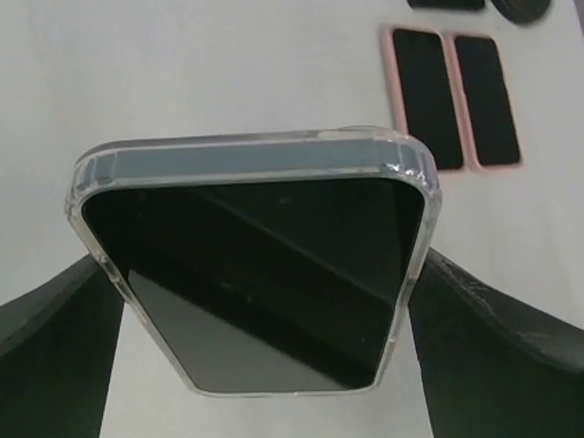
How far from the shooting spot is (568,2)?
0.692m

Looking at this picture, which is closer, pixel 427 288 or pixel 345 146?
pixel 345 146

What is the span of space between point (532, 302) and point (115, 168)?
1.805 feet

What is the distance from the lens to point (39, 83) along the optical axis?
1.137 feet

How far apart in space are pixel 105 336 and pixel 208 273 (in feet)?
0.097

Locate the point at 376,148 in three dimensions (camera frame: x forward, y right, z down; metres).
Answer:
(0.096, 0.015, -0.013)

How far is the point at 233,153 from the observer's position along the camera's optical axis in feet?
0.315

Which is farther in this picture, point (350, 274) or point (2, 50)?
point (2, 50)

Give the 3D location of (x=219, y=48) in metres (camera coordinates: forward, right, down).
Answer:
(0.420, -0.058, -0.136)

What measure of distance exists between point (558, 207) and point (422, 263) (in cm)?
55.8

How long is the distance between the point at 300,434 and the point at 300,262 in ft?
1.073

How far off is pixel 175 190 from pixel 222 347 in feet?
0.248

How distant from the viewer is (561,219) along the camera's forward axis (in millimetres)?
609

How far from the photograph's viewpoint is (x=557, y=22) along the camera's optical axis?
0.671 m

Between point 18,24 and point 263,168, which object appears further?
point 18,24

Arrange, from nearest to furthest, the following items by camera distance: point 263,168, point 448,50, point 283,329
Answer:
point 263,168, point 283,329, point 448,50

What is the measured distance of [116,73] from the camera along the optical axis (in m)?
0.374

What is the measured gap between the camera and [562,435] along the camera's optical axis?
7.0 cm

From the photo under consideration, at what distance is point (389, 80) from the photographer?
505 millimetres

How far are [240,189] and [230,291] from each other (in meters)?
0.040

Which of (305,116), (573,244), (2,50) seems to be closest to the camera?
(2,50)

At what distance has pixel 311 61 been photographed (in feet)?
1.525

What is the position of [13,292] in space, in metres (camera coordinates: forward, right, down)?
(0.324, -0.170, 0.045)
